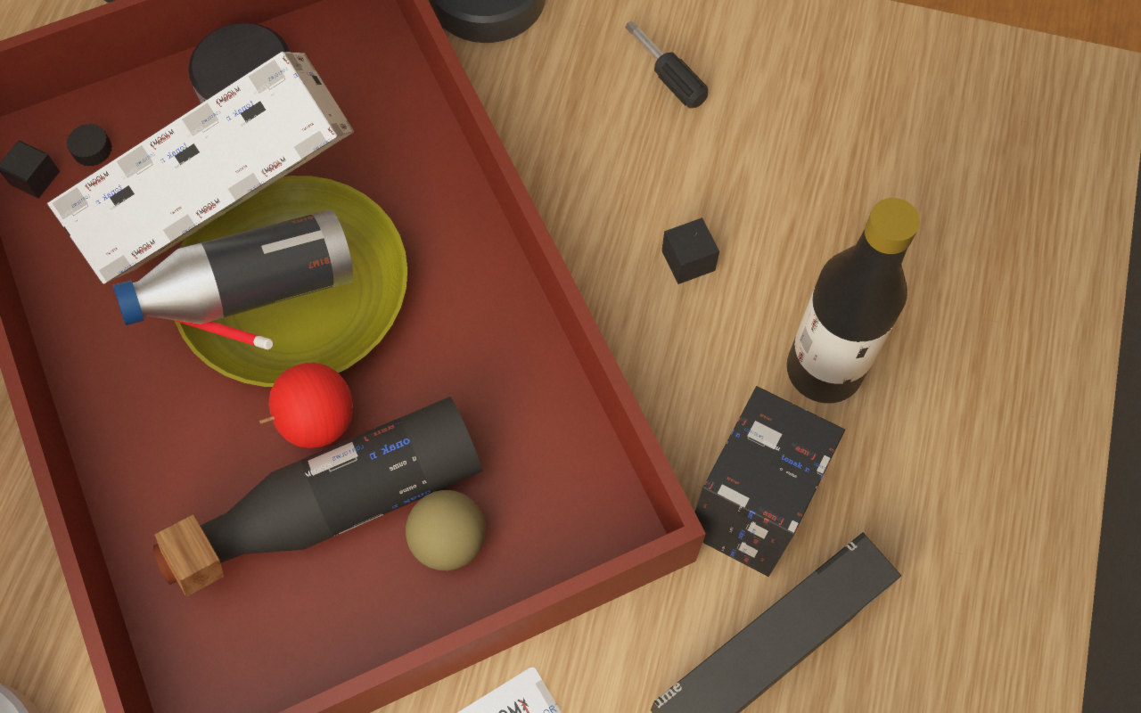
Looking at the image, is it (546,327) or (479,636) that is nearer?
(479,636)

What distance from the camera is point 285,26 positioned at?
1.10m

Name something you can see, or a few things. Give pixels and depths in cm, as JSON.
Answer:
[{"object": "bottle", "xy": [345, 486], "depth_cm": 87.5}, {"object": "box", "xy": [765, 479], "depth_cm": 81.9}]

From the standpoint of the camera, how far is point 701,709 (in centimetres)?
83.2

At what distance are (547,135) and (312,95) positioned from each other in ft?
0.77

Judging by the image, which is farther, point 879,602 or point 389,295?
point 389,295

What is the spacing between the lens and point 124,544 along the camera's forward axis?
919 mm

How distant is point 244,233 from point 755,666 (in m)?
0.47

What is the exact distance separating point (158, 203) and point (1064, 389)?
694 millimetres

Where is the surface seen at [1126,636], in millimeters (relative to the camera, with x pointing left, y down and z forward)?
(-365, 184, 826)

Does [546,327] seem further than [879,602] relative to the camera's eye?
Yes

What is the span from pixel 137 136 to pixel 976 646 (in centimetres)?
77.8

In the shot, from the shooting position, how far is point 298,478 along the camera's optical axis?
2.878 ft

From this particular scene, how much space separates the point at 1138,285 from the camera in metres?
0.97

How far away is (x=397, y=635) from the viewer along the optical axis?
892mm

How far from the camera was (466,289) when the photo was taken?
1001 mm

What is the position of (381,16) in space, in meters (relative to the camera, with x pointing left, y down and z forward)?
(0.166, -0.299, 1.108)

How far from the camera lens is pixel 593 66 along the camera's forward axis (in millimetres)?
1090
